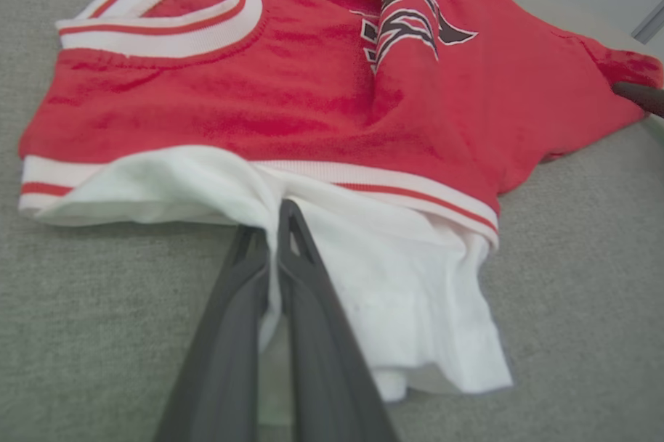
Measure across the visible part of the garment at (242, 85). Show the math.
True span: about 19.3 cm
Edge pixels: (88, 6), (497, 216)
Apparent span = sqrt((497 - 88)^2 + (216 - 6)^2) = 460 px
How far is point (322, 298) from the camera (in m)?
0.071
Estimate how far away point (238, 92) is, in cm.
15.1
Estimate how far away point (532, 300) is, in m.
0.143
